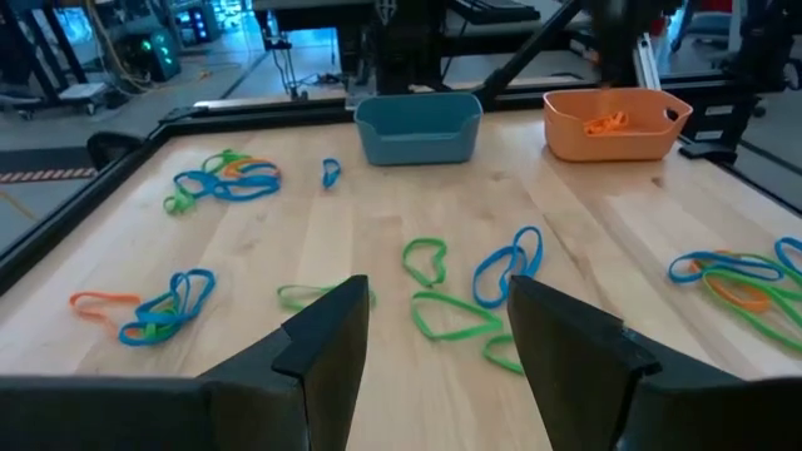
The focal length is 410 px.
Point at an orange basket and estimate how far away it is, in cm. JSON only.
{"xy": [658, 113], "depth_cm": 51.1}
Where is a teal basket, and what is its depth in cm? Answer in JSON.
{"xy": [419, 127], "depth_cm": 56.2}
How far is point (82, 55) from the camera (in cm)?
373.2
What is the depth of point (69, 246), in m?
0.40
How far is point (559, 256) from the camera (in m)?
0.35
